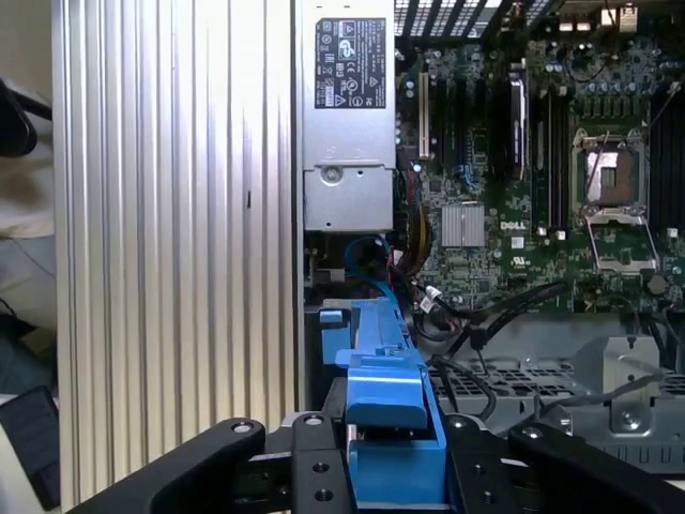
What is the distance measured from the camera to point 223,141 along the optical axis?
463 millimetres

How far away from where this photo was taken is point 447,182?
17.35 inches

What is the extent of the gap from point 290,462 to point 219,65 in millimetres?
465

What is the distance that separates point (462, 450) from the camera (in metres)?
0.101

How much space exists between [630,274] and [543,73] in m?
0.220

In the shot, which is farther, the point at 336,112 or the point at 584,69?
the point at 584,69

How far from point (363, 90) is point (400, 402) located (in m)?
0.244

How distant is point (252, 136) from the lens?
18.22 inches

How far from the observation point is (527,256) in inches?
17.52

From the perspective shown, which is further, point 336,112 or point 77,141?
point 77,141

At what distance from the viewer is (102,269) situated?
0.464 m

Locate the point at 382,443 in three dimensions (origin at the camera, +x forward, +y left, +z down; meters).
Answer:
(0.105, -0.010, 0.045)

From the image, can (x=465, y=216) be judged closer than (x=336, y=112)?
No

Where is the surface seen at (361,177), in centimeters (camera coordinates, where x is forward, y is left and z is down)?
(29.9, -1.3, -5.9)

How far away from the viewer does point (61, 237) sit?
1.522 feet

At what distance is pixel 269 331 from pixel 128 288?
16.2 centimetres

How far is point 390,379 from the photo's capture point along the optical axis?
11.4 cm

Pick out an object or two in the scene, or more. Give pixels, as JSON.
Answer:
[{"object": "slot run glossy black cables", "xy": [496, 324]}]
